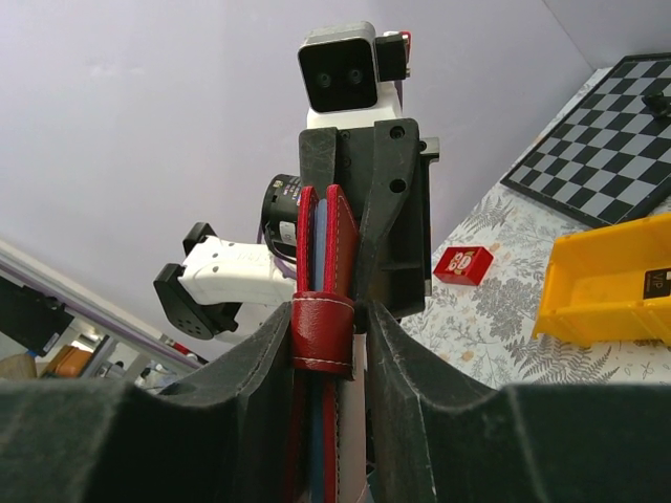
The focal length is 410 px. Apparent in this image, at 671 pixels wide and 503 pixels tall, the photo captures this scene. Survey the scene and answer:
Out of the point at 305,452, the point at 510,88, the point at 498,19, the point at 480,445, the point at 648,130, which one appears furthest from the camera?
the point at 510,88

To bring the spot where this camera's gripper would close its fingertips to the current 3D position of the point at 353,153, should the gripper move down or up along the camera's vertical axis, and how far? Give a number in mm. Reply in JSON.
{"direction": "up", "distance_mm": 76}

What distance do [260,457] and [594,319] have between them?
0.481 m

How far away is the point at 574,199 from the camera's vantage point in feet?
2.096

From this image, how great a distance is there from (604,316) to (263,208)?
37.7cm

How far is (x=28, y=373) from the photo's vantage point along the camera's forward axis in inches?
106.84

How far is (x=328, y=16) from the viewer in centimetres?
75.1

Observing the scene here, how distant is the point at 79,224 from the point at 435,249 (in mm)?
732

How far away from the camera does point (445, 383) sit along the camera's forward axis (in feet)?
0.247

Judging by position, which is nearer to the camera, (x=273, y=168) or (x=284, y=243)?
(x=284, y=243)

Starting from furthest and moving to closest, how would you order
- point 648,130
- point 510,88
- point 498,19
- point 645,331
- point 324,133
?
1. point 510,88
2. point 498,19
3. point 648,130
4. point 645,331
5. point 324,133

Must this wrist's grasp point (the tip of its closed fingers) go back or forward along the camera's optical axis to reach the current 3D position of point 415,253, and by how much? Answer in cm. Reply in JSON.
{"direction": "forward", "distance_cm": 6.4}

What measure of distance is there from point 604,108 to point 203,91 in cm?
71.8

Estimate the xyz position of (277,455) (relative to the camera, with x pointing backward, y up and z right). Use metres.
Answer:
(-0.088, -0.043, -0.013)

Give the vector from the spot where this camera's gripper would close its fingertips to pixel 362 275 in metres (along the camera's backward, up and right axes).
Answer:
(-0.011, 0.012, 0.012)

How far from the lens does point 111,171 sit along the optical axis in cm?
76.3

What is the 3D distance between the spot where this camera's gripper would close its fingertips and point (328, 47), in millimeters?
149

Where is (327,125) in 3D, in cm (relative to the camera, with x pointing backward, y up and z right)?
(-24.0, 7.6, -0.5)

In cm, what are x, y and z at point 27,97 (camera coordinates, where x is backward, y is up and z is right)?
(-70.5, 27.4, -53.5)

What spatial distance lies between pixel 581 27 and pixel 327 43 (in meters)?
0.826

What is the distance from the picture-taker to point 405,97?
0.825 meters

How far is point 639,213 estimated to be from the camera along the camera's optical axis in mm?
533

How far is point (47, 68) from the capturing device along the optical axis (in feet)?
2.288

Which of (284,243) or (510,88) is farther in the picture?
(510,88)

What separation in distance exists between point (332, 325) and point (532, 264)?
2.021 feet

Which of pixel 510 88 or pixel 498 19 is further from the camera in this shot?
pixel 510 88

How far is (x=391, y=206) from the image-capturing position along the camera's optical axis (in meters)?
0.190
